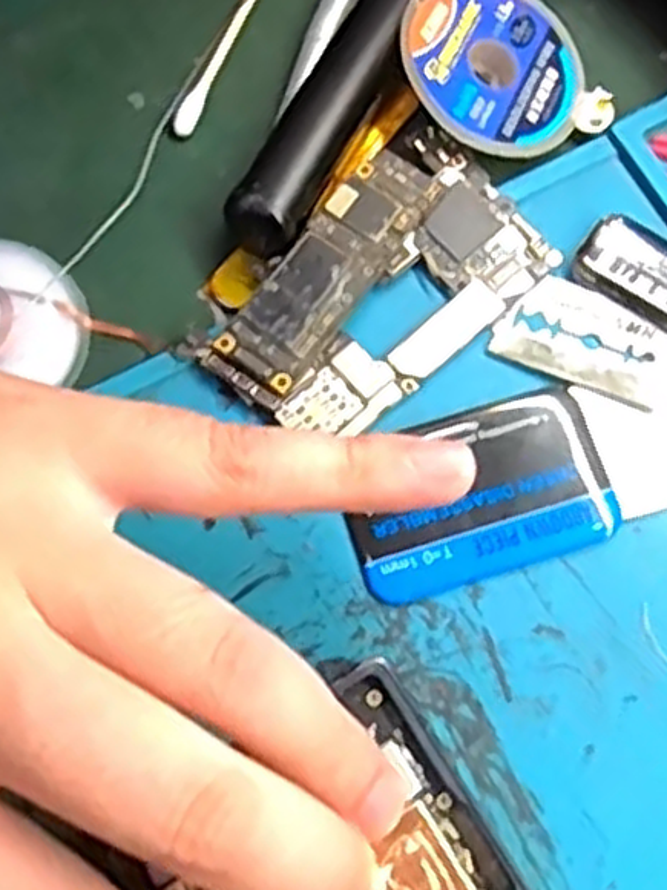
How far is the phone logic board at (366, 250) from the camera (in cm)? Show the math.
Endpoints: (247, 405), (486, 178)
True span ≈ 7.2 cm
Span in the image = √((486 − 247)² + (405 − 178)²) = 330 px
Focal length ≈ 1030 px
Depth = focal length × true span / span in the image = 1030 × 7.2 / 330 = 22.5 cm
